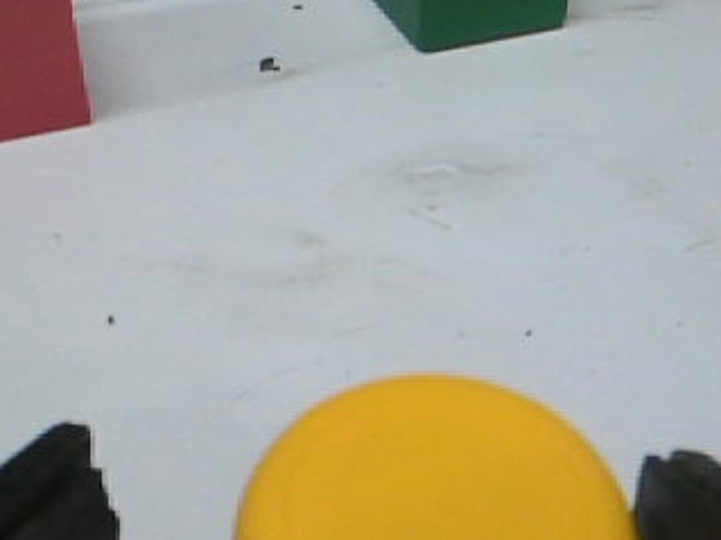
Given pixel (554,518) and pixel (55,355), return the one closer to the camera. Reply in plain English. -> pixel (554,518)
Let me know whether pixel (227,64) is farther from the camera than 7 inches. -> Yes
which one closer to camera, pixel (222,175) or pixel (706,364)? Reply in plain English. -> Pixel (706,364) is closer.
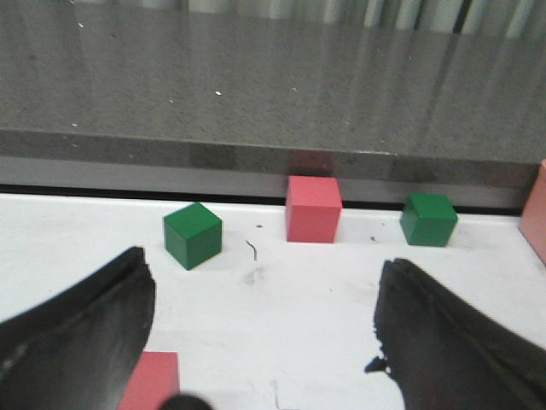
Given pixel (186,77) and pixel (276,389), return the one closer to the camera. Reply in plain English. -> pixel (276,389)
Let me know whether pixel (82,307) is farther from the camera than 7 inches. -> No
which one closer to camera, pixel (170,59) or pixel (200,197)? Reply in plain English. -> Pixel (200,197) is closer.
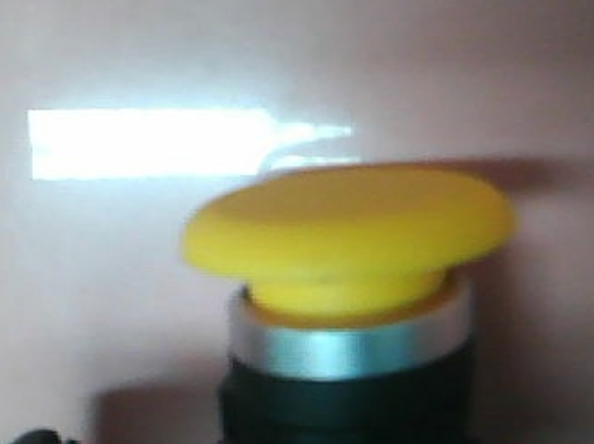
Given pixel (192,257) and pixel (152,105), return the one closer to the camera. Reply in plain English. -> pixel (192,257)
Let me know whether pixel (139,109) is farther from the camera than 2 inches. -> Yes
